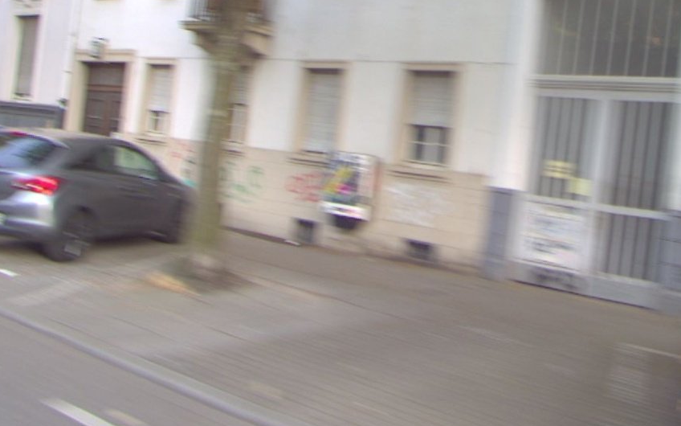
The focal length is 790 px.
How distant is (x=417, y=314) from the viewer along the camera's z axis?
8486 millimetres

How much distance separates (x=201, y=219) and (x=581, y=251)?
5.31 metres

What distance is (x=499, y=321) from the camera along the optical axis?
333 inches

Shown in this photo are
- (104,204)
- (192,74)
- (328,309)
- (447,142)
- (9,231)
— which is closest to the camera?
(328,309)

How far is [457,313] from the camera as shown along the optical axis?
28.7ft

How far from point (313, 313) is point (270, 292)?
754mm

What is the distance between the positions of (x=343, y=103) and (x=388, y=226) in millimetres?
2316

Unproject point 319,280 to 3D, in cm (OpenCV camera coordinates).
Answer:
(-24, 82, 1018)

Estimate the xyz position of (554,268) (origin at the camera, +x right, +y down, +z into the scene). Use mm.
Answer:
(3085, 769, 11141)

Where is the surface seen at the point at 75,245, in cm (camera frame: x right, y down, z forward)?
(-309, 37, 994)

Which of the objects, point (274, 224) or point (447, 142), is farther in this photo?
point (274, 224)

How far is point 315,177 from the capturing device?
46.8ft

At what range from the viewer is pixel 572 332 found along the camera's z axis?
8.13m

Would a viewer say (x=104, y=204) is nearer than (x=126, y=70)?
Yes

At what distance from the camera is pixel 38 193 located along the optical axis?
9.30 meters

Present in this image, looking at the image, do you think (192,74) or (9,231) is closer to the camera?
(9,231)

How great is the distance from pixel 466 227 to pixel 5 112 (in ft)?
50.0

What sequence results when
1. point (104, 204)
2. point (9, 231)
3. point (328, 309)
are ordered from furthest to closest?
point (104, 204), point (9, 231), point (328, 309)

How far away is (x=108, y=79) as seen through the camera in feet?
64.8

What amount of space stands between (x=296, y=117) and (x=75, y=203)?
563cm

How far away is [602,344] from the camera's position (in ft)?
25.3

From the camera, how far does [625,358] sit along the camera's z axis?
23.7 feet

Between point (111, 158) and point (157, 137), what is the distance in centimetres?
716
